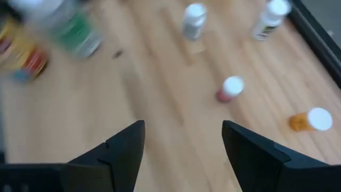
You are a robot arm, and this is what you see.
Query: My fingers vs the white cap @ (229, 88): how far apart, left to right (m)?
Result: Right: 0.111 meters
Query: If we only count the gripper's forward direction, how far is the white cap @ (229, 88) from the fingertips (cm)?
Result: 23.8 centimeters
